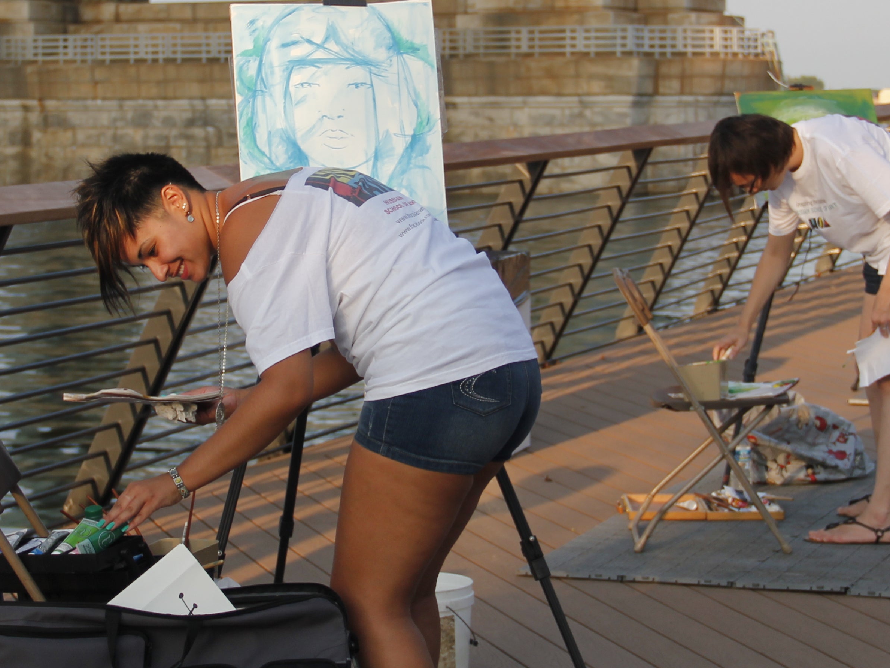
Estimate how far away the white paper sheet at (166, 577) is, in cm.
258.4
